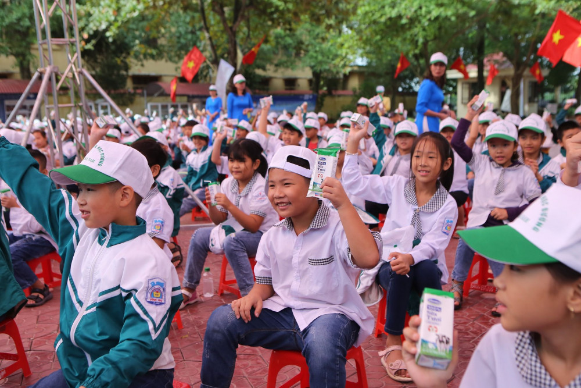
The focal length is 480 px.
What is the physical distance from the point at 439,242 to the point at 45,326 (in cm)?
320

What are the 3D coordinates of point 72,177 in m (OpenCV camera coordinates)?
(-0.92, -0.07, 2.04)

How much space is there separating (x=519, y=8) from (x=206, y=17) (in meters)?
9.37

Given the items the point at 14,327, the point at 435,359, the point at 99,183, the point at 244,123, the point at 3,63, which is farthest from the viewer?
the point at 3,63

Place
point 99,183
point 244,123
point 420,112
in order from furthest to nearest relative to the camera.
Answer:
1. point 244,123
2. point 420,112
3. point 99,183

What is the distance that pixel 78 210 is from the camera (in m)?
2.32

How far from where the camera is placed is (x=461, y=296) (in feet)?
13.8

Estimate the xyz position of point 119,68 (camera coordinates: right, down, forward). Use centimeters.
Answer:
(-893, -652, 2522)

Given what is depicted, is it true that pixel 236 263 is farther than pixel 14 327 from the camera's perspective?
Yes

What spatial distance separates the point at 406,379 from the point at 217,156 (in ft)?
14.0

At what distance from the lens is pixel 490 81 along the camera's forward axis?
14359mm

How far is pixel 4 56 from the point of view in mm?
23594

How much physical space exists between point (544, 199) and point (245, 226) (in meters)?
2.86

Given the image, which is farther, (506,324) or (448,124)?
(448,124)

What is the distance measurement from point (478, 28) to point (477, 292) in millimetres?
15287

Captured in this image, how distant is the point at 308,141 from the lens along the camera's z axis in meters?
7.65

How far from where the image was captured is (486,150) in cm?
567

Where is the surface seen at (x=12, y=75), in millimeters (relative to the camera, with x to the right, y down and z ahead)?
(-14035, -5954, 24406)

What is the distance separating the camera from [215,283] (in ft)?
16.1

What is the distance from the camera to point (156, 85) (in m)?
25.5

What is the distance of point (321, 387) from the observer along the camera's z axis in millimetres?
2053

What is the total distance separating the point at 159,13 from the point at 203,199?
8.79 m
